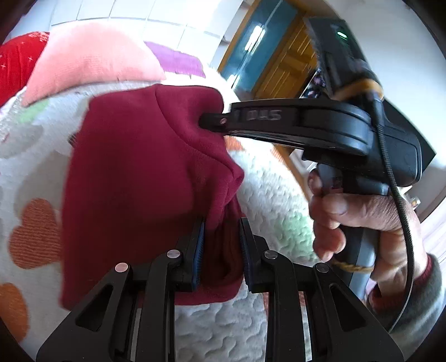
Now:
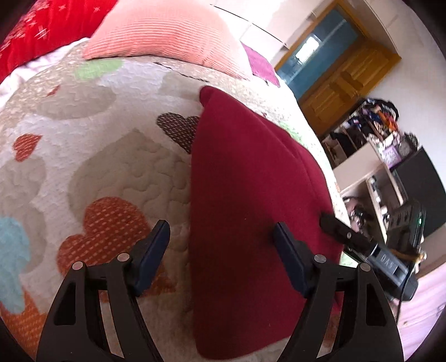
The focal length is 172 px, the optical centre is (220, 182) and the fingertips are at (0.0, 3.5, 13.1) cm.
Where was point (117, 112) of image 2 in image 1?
[44, 141]
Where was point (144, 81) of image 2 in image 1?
[64, 111]
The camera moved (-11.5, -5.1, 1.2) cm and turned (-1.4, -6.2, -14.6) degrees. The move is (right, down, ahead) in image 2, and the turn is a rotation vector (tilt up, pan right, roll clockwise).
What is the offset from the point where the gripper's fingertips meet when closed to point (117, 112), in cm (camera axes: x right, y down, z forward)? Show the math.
In image 1: (44, 141)
Lens distortion: too large to triangulate
Depth by eye ≈ 17.4 cm
Right of the camera ≈ -12.8 cm
Down from the camera ≈ -8.7 cm
Offset = (right, down, depth) - fingertips = (-12.8, -8.7, 17.4) - (0.0, 3.5, 13.1) = (-12.8, -12.2, 4.3) cm
Between the fingers? no
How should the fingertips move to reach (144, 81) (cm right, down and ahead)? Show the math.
In image 1: (64, 111)
Lens distortion: too large to triangulate
Depth by eye ≈ 22.2 cm
Right of the camera ≈ -12.2 cm
Down from the camera ≈ -16.3 cm
Offset = (right, down, depth) - fingertips = (-12.2, -16.3, 22.2) - (0.0, 3.5, 13.1) = (-12.2, -19.8, 9.1) cm
Between the fingers? no
